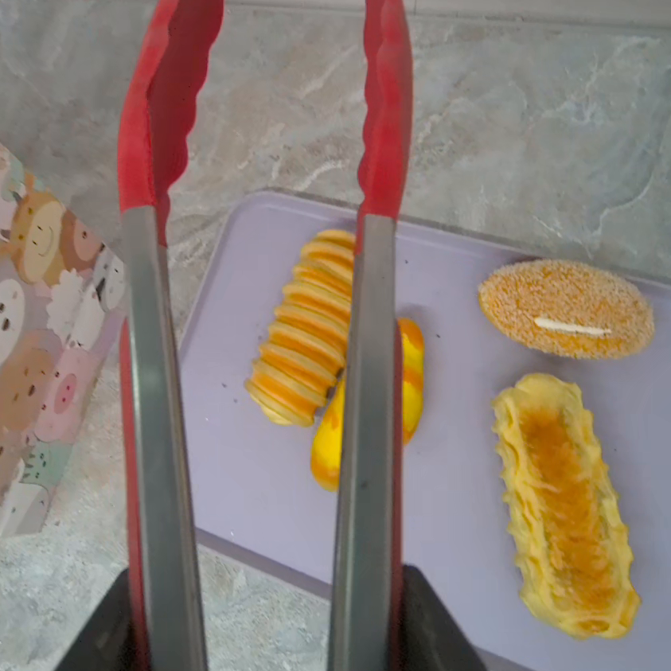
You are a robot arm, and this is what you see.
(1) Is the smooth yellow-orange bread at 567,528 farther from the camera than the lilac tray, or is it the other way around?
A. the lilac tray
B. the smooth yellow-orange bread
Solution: A.
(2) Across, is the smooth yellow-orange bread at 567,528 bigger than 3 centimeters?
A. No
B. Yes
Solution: B.
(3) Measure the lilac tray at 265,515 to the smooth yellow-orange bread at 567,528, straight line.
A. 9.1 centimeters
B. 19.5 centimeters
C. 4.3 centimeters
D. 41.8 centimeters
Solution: B.
